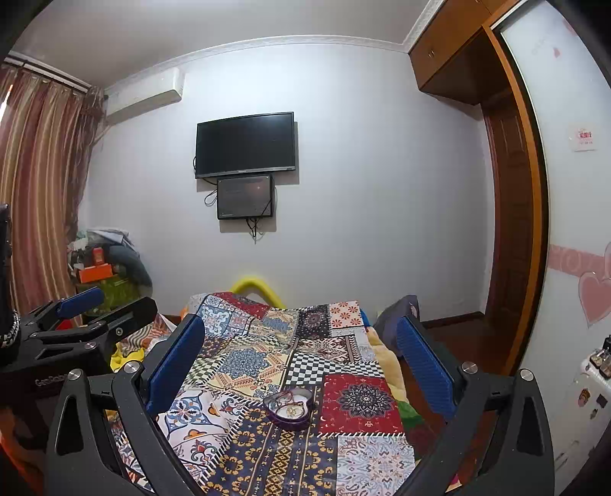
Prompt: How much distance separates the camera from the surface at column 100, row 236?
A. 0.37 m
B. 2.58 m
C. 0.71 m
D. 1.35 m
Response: D

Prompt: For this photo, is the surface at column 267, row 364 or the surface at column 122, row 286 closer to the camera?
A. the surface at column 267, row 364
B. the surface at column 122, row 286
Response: A

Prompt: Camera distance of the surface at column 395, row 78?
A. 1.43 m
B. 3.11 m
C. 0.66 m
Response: A

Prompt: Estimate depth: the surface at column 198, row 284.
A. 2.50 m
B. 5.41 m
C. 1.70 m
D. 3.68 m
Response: C

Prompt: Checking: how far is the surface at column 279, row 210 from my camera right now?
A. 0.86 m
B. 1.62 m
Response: B

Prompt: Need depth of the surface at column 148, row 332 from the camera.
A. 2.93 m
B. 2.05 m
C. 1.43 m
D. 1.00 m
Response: D

